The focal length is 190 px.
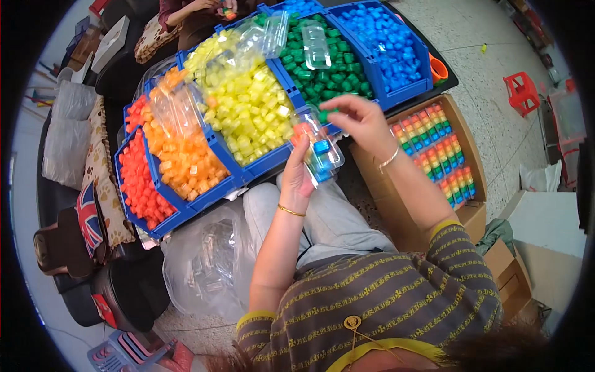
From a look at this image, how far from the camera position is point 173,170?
0.396 meters

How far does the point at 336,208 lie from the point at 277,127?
248mm

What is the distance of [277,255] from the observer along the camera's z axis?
343 millimetres

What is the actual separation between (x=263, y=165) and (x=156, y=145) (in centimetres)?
30.0

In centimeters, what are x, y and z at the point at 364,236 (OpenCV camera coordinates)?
(16.3, 13.1, 47.0)

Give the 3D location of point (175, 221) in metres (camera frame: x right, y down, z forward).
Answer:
(-0.374, 0.103, 0.467)

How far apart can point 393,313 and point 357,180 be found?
30.42 inches

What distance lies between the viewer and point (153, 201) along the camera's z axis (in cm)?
42.2

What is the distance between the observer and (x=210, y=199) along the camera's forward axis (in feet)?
1.482

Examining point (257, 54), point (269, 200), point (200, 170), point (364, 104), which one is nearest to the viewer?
point (364, 104)

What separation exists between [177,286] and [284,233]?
2.374 ft

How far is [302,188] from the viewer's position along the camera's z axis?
35.7 centimetres

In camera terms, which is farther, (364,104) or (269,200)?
(269,200)

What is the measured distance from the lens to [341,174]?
2.981 ft

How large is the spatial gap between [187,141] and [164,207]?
0.228m

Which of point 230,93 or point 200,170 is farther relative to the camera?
point 200,170

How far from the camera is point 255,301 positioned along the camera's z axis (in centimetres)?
30.1

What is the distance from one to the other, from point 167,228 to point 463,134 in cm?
103.1

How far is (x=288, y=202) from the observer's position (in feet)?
1.173

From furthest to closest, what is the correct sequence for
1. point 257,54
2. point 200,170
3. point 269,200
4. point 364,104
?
point 269,200 → point 200,170 → point 257,54 → point 364,104

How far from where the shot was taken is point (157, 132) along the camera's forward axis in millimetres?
375

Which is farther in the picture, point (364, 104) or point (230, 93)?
point (230, 93)

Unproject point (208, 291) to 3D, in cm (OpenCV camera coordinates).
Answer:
(-46.8, 52.6, 76.5)
